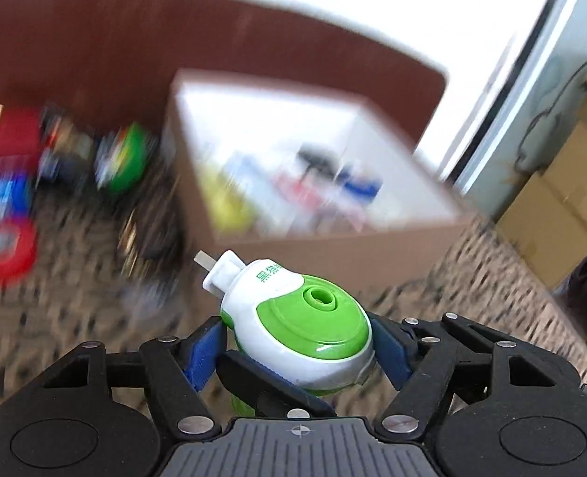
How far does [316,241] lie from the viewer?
267 mm

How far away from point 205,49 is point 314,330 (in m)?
0.38

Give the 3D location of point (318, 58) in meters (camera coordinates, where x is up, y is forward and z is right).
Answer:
(0.251, 0.441, 0.035)

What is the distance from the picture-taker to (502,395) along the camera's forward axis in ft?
0.20

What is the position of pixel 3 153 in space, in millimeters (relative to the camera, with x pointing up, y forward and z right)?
(80, 236, -273)

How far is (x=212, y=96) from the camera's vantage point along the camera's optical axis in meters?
0.41

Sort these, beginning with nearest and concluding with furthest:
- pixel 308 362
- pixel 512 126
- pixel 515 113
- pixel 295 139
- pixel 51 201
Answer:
pixel 308 362 → pixel 51 201 → pixel 295 139 → pixel 515 113 → pixel 512 126

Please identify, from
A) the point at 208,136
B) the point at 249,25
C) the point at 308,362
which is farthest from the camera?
the point at 208,136

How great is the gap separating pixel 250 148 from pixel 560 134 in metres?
1.25

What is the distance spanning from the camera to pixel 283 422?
62 mm

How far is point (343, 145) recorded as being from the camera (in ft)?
1.84

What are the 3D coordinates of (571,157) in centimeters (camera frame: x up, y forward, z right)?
(28.8, 90.7, 97.1)

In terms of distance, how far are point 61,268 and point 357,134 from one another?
1.489 feet

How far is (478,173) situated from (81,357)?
1004mm

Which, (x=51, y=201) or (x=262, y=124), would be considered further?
(x=262, y=124)

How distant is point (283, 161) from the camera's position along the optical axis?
41.7 cm

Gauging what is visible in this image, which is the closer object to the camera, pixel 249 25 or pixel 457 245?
pixel 249 25

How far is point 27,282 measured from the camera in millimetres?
247

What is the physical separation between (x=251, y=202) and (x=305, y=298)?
21.6cm

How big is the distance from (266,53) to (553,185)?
3.691ft

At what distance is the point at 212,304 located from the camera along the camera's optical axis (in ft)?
0.93

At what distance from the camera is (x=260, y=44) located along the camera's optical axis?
39.5 centimetres

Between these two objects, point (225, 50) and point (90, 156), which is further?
point (225, 50)
